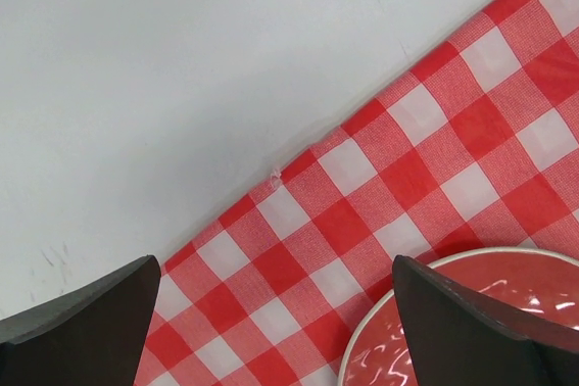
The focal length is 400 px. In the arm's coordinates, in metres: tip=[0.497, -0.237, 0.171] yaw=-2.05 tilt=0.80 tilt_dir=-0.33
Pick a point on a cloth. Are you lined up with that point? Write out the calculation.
Cloth: at (476, 153)
Where the gripper would land if lowered straight down: (307, 224)
Error right in the image ~ 0.112 m
Error up in the image ~ 0.048 m
Image right, in the arm's axes = (cos(yaw), sin(yaw)) = (cos(-2.05), sin(-2.05)) = (-0.461, -0.887)
Image up, in the arm's axes = (-sin(yaw), cos(yaw)) = (0.887, -0.461)
Move = error right * image right + error up * image up = 0.112 * (-0.461, -0.887) + 0.048 * (0.887, -0.461) = (-0.009, -0.121) m
Goal = tip + move = (0.497, -0.237) + (-0.009, -0.121) = (0.488, -0.358) m
Distance to move = sqrt((-0.009)**2 + (-0.121)**2) = 0.121 m
Lined up (within 0.02 m)? 0.121 >= 0.02, so no
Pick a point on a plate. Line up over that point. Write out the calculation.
Plate: at (542, 283)
Where the gripper would land if lowered straight down: (307, 224)
Error right in the image ~ 0.155 m
Error up in the image ~ -0.036 m
Image right, in the arm's axes = (cos(yaw), sin(yaw)) = (cos(-2.05), sin(-2.05)) = (-0.461, -0.887)
Image up, in the arm's axes = (-sin(yaw), cos(yaw)) = (0.887, -0.461)
Move = error right * image right + error up * image up = 0.155 * (-0.461, -0.887) + (-0.036) * (0.887, -0.461) = (-0.103, -0.121) m
Goal = tip + move = (0.497, -0.237) + (-0.103, -0.121) = (0.394, -0.358) m
Distance to move = sqrt((-0.103)**2 + (-0.121)**2) = 0.159 m
Lined up to begin with (within 0.02 m)? 0.159 >= 0.02, so no
